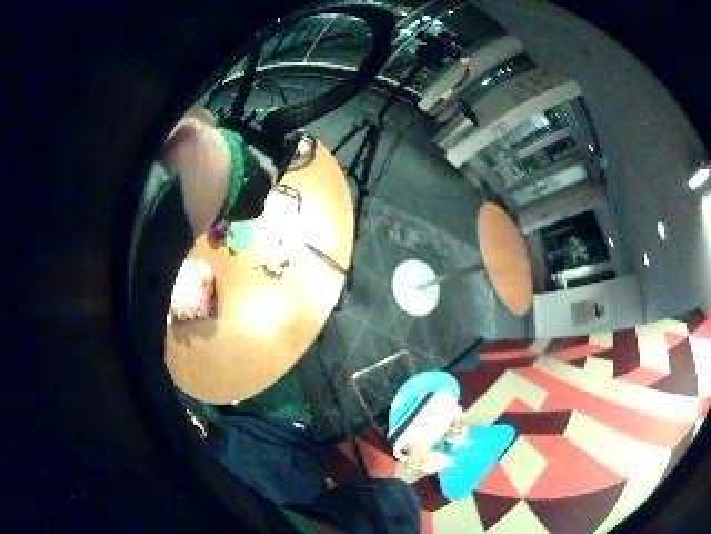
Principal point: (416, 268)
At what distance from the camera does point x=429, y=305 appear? ~1.71 m
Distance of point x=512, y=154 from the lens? ~2.65 m
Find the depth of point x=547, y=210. ~3.17 m
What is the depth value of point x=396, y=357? ~1.15 m
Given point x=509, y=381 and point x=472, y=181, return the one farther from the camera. point x=472, y=181
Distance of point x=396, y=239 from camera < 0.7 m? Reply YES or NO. NO
